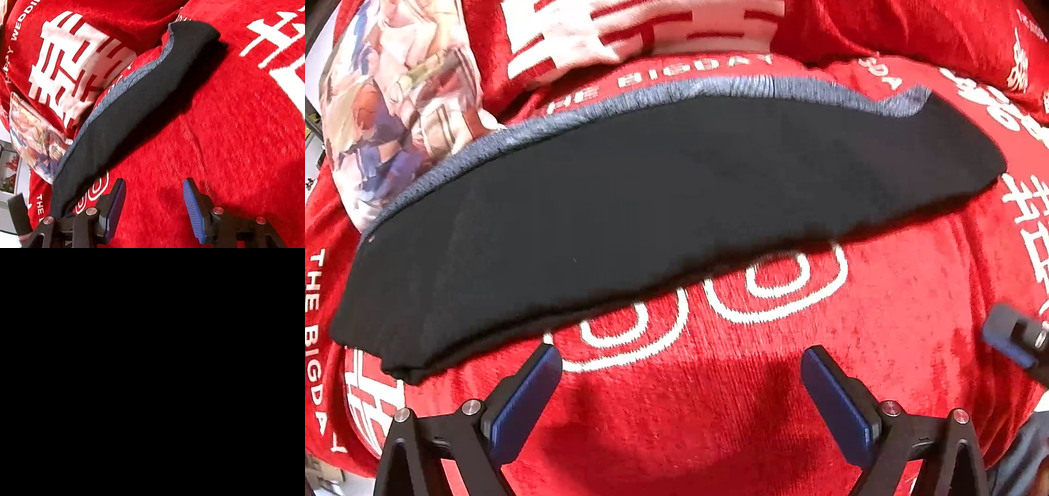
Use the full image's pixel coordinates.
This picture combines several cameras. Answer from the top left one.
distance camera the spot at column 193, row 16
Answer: 22.6 centimetres
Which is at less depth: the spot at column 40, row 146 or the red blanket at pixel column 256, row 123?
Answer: The red blanket at pixel column 256, row 123
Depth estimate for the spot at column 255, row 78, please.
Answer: 9.8 centimetres
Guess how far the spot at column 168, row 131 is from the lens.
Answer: 16.7 centimetres
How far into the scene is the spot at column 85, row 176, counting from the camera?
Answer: 22.9 centimetres
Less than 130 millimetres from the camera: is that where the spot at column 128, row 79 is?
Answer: No
